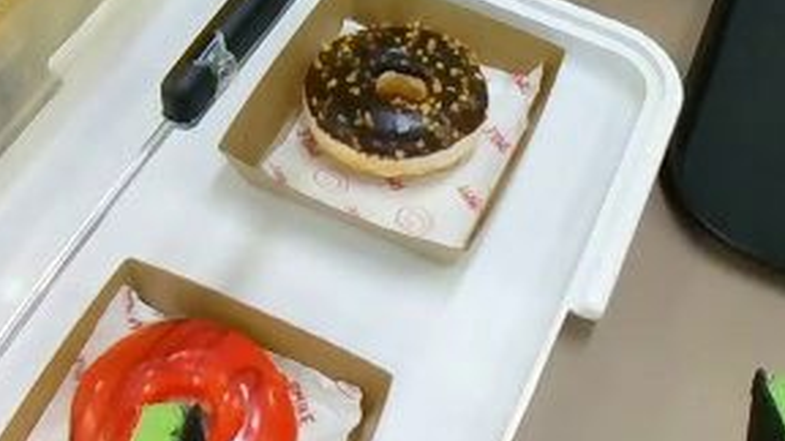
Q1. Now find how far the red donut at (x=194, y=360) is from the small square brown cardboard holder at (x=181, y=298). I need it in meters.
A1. My estimate is 0.04 m.

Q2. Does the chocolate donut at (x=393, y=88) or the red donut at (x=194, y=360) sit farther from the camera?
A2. The chocolate donut is the farther one.

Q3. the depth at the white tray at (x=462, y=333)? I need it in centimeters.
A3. Approximately 45 cm.

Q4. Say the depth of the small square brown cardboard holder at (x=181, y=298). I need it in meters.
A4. About 0.42 m from the camera.

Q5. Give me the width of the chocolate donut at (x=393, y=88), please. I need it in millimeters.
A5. Something like 91 mm.

